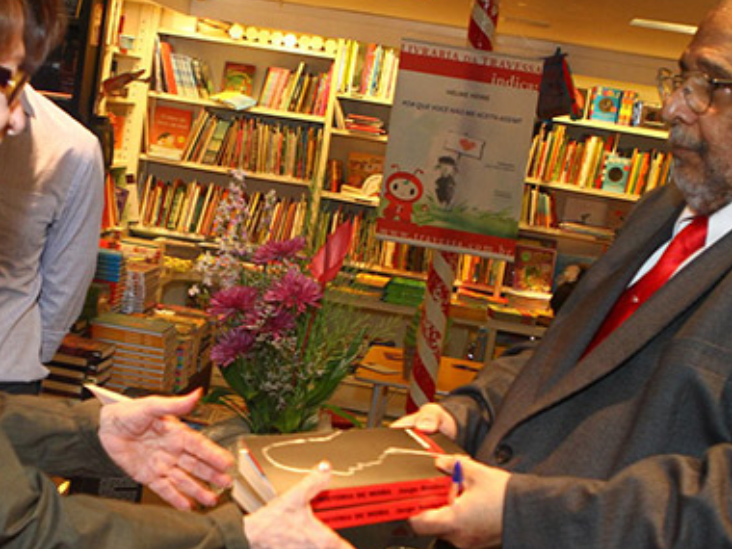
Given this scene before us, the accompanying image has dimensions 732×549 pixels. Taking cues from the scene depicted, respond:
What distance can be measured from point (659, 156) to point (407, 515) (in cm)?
741

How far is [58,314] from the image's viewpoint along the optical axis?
3.49m

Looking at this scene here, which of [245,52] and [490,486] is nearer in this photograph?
[490,486]

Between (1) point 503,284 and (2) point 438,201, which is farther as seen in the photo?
(1) point 503,284

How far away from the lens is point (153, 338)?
5350 mm

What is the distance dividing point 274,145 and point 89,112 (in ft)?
8.61

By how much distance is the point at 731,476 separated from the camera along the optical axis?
1537mm

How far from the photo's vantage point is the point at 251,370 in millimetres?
2532

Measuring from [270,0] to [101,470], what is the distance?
7130 millimetres

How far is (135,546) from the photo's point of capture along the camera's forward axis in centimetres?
137

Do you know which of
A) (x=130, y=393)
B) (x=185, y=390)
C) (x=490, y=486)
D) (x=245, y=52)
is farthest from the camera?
(x=245, y=52)

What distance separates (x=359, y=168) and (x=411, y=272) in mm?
877

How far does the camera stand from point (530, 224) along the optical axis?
8.83m

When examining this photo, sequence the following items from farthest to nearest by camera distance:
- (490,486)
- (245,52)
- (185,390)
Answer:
1. (245,52)
2. (185,390)
3. (490,486)

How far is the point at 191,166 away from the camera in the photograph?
849 centimetres

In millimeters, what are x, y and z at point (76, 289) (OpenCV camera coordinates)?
(-912, 47, 3501)

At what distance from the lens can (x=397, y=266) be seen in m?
8.62

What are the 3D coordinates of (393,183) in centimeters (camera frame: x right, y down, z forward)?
(13, -42, 533)

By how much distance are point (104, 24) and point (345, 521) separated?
493 cm

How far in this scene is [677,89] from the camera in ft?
6.32

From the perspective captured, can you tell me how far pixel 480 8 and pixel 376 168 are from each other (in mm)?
2725

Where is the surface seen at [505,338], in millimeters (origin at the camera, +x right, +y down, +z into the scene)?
(945, 437, 7868)

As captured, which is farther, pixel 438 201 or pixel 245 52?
pixel 245 52
